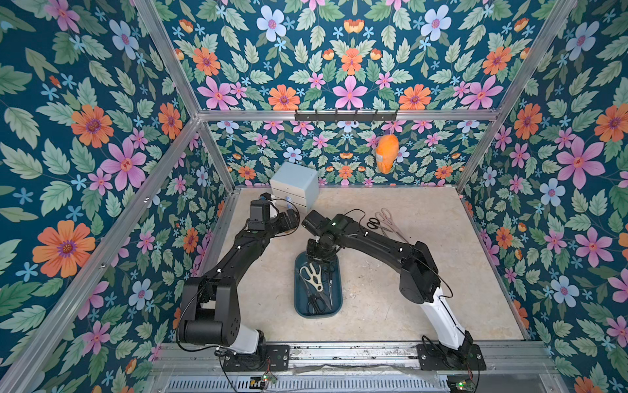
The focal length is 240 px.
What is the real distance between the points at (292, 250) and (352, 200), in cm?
38.3
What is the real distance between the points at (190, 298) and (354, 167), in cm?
90.2
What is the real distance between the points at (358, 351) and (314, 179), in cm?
66.7
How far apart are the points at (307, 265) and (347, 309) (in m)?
0.221
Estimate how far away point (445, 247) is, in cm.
101.3
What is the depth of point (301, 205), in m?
1.077
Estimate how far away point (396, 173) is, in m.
1.213
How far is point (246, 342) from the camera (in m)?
0.599
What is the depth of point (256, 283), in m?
0.915
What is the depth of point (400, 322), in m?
0.825
